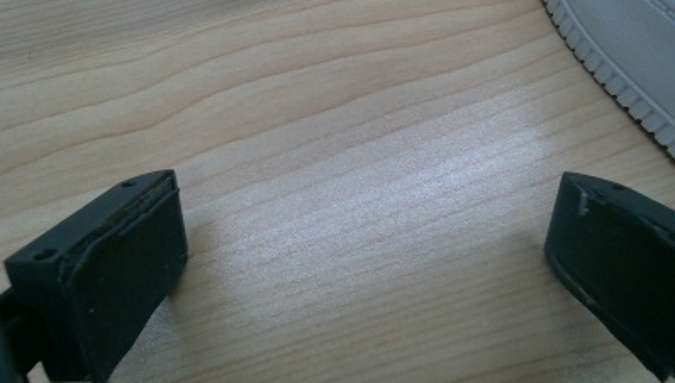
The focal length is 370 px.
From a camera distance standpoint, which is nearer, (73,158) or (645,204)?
(645,204)

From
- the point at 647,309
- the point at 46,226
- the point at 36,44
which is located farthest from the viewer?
the point at 36,44

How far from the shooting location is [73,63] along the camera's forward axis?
0.118 meters

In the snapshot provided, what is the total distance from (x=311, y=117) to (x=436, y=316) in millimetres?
66

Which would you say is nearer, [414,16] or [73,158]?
[73,158]

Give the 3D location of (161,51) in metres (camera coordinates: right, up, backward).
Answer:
(-0.058, 0.046, -0.121)

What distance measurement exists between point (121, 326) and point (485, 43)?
13.1 centimetres

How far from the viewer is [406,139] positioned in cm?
11.0

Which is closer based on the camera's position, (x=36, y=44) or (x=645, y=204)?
(x=645, y=204)

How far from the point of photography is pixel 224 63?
11.9 centimetres

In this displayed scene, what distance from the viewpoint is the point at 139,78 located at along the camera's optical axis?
0.116 m

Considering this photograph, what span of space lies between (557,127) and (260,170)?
0.300 feet

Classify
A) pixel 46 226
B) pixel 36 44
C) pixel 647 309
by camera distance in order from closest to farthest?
pixel 647 309
pixel 46 226
pixel 36 44

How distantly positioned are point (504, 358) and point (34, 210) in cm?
12.7

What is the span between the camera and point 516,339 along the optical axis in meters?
0.088

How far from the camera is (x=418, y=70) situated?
0.393ft

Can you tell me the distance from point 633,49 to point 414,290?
9.6 centimetres

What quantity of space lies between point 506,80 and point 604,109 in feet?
0.105

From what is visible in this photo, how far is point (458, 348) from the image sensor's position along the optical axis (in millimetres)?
88

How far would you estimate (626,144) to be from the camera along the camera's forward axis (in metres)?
0.110

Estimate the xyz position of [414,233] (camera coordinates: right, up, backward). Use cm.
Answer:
(2.1, -1.1, -9.9)

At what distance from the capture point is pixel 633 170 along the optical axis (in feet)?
0.351

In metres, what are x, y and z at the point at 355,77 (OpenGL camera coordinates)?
(0.006, 0.037, -0.118)
